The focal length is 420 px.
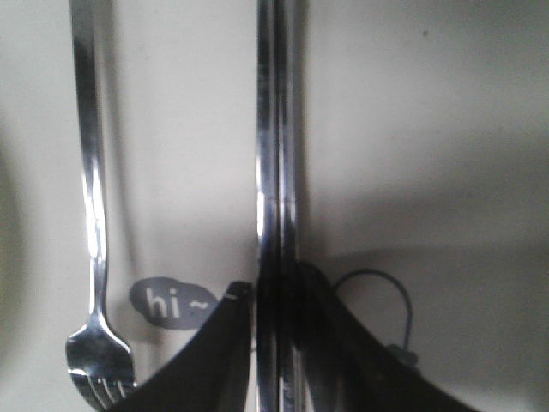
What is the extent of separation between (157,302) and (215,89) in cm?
7.2

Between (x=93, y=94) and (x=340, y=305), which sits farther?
(x=93, y=94)

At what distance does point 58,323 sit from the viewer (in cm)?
15.2

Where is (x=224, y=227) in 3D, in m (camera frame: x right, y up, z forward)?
(-0.015, -0.010, 0.129)

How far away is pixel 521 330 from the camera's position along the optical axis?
0.113 metres

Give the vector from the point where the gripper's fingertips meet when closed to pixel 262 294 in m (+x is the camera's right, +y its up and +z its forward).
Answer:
(-0.006, 0.002, 0.010)

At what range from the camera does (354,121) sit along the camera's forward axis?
114mm

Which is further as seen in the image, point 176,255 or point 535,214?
point 176,255

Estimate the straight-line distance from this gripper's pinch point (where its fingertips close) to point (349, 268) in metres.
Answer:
0.023

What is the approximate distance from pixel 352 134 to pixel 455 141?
26mm

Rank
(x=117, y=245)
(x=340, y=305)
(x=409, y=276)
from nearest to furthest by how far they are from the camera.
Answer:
1. (x=340, y=305)
2. (x=409, y=276)
3. (x=117, y=245)

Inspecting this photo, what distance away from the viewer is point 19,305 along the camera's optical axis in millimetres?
155

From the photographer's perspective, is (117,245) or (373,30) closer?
(373,30)

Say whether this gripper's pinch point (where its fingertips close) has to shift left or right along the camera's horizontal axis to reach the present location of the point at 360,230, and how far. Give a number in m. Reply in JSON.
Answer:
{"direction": "right", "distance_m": 0.022}

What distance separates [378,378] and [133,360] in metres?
0.089

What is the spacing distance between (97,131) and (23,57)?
0.034m

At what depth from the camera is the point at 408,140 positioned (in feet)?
0.365

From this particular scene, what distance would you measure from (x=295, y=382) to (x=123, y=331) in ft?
0.199

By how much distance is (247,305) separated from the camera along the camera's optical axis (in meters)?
0.100

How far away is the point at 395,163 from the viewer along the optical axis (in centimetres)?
11.3

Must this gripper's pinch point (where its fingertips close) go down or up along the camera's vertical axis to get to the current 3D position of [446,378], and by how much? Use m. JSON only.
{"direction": "down", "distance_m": 0.020}

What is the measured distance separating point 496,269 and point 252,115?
0.254 feet

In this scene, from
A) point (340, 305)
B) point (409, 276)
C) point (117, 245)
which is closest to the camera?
point (340, 305)

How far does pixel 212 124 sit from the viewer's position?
12.3 centimetres

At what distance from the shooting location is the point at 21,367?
6.34 inches

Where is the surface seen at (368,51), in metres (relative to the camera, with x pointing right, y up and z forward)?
(0.025, 0.037, 0.109)

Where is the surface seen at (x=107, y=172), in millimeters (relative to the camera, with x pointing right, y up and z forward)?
(-52, 8, 135)
